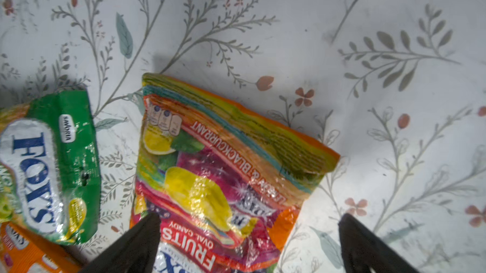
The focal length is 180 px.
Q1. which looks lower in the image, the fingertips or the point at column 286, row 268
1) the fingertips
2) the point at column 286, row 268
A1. 2

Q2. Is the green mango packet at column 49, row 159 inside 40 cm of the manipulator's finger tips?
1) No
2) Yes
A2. 2

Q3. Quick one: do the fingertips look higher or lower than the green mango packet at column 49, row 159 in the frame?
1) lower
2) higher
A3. 1

